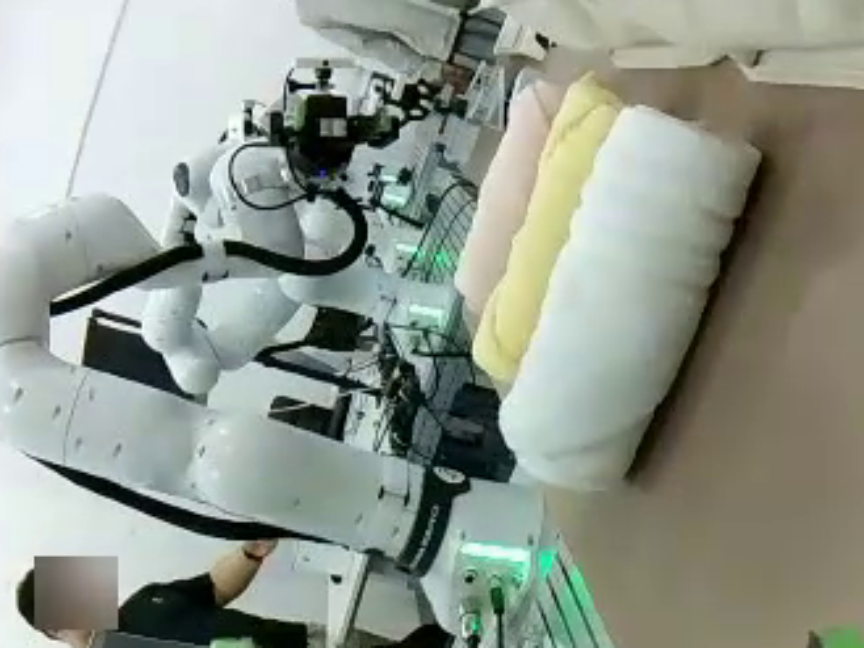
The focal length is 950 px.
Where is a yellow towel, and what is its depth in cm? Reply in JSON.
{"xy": [579, 111], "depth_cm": 62.8}
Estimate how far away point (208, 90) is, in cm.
437.2
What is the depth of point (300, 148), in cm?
110.3
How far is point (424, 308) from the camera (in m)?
2.125
